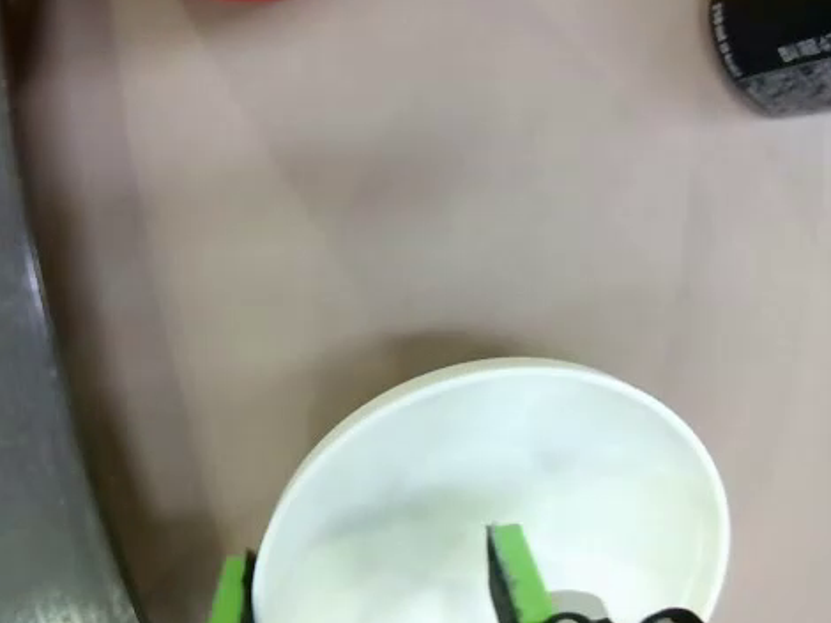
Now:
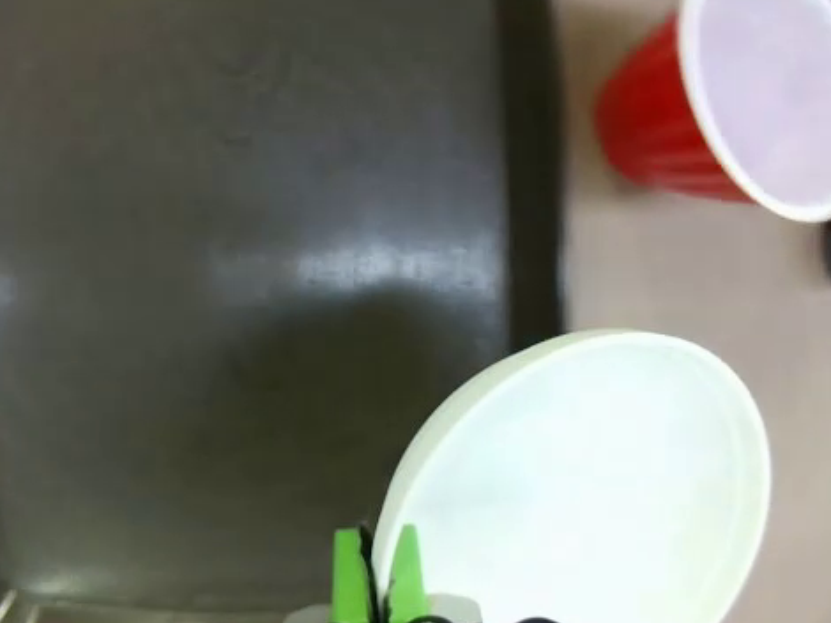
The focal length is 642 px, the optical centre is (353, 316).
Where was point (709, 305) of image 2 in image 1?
[436, 184]
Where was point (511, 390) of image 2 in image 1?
moved
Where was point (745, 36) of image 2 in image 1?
out of view
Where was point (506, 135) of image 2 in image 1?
out of view
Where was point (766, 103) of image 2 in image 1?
out of view
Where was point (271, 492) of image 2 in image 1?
out of view
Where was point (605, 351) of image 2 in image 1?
moved
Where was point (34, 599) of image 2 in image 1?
out of view
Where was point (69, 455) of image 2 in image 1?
out of view
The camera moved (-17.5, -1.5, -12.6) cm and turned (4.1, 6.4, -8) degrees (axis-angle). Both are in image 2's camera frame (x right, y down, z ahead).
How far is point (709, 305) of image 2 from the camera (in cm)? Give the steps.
Same point in image 1: (436, 184)
Lens distortion: too large to triangulate
Estimated depth ~ 29.2 cm
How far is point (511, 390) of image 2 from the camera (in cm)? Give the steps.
Same point in image 1: it moved, so can't triangulate
Estimated depth ~ 13.3 cm
